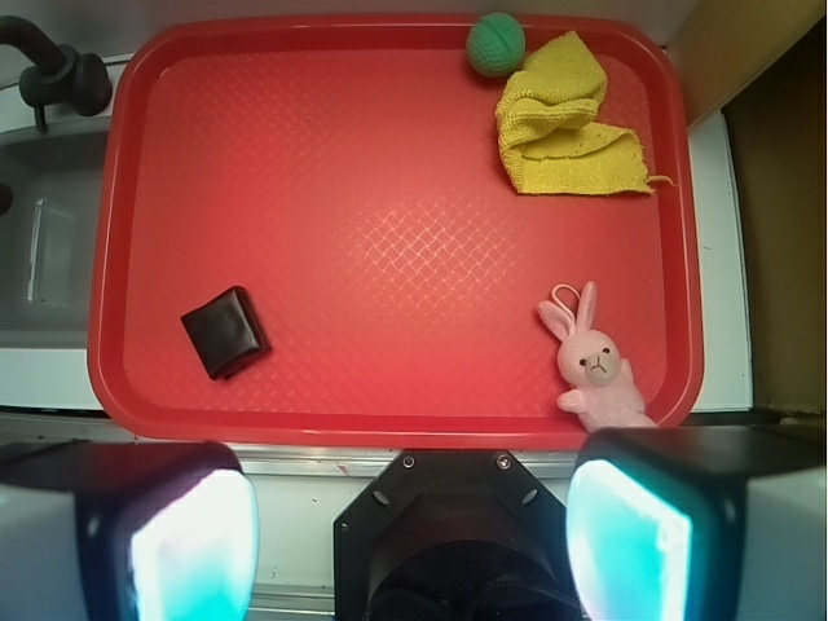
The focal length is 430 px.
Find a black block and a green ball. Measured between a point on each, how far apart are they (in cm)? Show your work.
Black block: at (223, 331), depth ≈ 28.0 cm
Green ball: at (494, 43), depth ≈ 27.4 cm
Offset in the image plane ≈ 26.3 cm
Depth offset = 28.0 − 27.4 = 0.6 cm
Total distance = √(offset in the image plane² + depth offset²) = √(26.3² + 0.6²) = 26.3 cm
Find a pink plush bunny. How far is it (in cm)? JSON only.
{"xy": [595, 364], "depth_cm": 26.7}
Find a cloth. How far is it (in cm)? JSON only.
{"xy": [563, 123], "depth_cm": 27.8}
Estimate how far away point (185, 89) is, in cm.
31.6
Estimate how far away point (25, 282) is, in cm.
32.1
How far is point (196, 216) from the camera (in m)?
0.306
